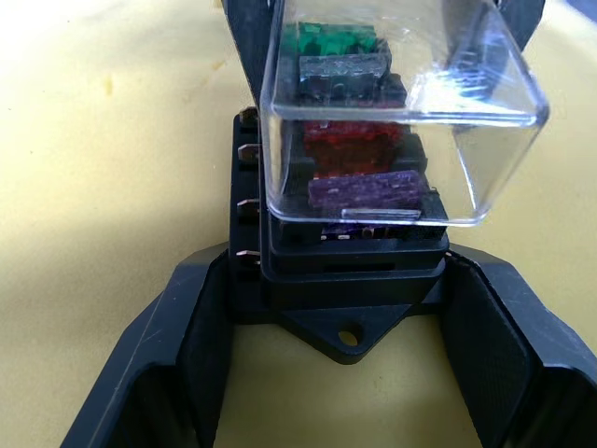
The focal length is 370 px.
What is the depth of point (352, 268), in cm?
7.5
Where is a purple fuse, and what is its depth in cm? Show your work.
Location: (398, 189)
Edges: (309, 190), (424, 189)
Span in the image = sqrt((424 - 309)^2 + (190 - 189)^2) = 115 px
Real span ≈ 2.0 cm
Depth = focal length * real span / span in the image = 370 * 2.0 / 115 = 6.4 cm
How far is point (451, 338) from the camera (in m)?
0.083
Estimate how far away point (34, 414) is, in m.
0.079
